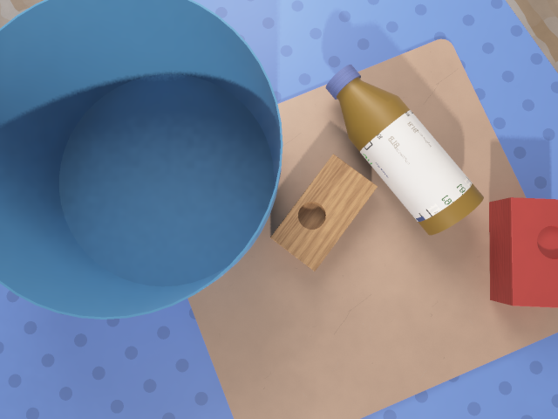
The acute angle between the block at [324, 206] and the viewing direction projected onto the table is 39°.
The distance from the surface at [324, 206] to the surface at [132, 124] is 20 centimetres.
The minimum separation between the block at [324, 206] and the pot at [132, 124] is 1 centimetre.
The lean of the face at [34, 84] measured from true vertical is 3°.
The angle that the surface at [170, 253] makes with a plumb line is 90°.
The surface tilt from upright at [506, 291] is 0°.
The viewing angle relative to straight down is 6°.
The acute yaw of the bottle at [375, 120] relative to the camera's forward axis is 37°.
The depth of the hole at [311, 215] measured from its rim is 1 centimetre.
